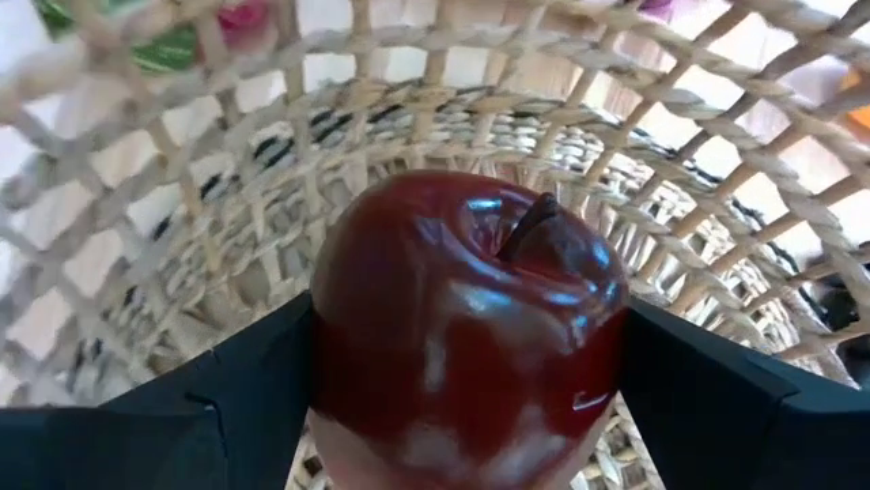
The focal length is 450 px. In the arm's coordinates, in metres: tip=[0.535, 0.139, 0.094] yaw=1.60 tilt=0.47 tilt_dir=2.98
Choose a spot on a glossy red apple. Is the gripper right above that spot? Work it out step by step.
Glossy red apple: pixel (469, 327)
Spot straight below the gripper: (475, 320)
Error right in the image ≈ -0.008 m
Error up in the image ≈ 0.000 m
Image right, in the arm's axes = (cos(yaw), sin(yaw)) = (cos(1.60), sin(1.60)) = (-0.029, 1.000)
Image up, in the arm's axes = (-sin(yaw), cos(yaw)) = (-1.000, -0.029)
Move = error right · image right + error up · image up = -0.008 · (-0.029, 1.000) + 0.000 · (-1.000, -0.029) = (0.000, -0.008) m
New position = tip + move = (0.535, 0.139) + (0.000, -0.008) = (0.535, 0.131) m
Distance to move = √(0.000² + (-0.008)²) = 0.008 m
Lined up (within 0.02 m)? 0.008 < 0.02, so yes
